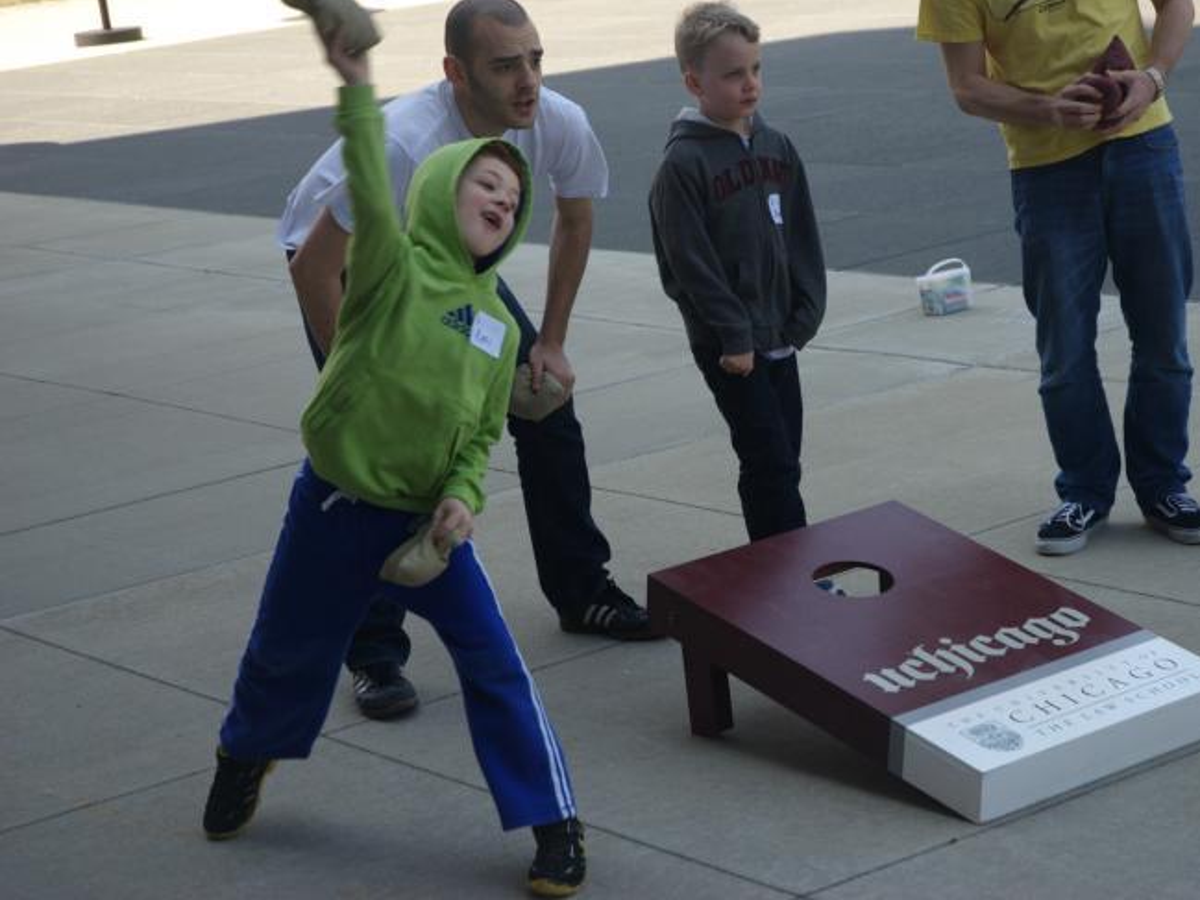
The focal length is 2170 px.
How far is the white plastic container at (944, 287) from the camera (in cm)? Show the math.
Edge pixels: (944, 258), (944, 316)
Real span: about 25.1 cm
Span in the image = 316 - 258 = 58 px
Depth = focal length * real span / span in the image = 2170 * 25.1 / 58 = 939.1 cm
